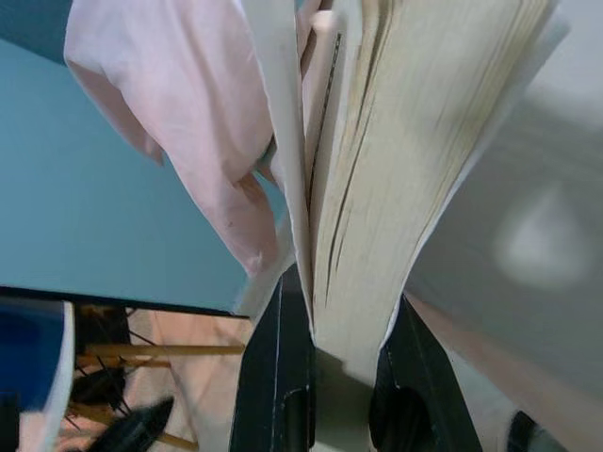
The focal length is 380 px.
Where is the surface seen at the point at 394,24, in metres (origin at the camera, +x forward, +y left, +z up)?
(0.058, -0.014, 0.030)

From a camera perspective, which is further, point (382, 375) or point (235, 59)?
point (235, 59)

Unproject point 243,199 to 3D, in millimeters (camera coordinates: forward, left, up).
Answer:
(379, 58, 21)

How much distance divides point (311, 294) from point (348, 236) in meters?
0.01

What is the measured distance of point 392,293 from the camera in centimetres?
6.5

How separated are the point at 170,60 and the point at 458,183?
0.30 meters

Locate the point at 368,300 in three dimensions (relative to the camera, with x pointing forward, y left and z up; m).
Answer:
(0.066, -0.012, -0.014)

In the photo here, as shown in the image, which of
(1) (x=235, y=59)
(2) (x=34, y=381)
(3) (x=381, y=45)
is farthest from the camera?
(2) (x=34, y=381)

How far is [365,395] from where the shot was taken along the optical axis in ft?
0.24

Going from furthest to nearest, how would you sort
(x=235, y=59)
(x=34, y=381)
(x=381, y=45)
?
(x=34, y=381) > (x=235, y=59) > (x=381, y=45)

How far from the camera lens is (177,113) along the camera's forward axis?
1.047 ft

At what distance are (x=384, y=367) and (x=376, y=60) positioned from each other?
2.06 inches

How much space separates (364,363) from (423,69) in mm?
52

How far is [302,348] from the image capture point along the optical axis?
0.221ft

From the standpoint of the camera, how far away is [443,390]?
6.4 centimetres

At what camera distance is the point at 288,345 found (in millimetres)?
68

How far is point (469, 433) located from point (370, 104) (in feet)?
0.18

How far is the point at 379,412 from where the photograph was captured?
69 mm

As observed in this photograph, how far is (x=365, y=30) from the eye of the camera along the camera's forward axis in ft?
0.19

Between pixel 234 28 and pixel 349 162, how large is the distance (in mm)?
293

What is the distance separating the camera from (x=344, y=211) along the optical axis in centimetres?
6.3

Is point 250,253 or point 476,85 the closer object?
point 476,85
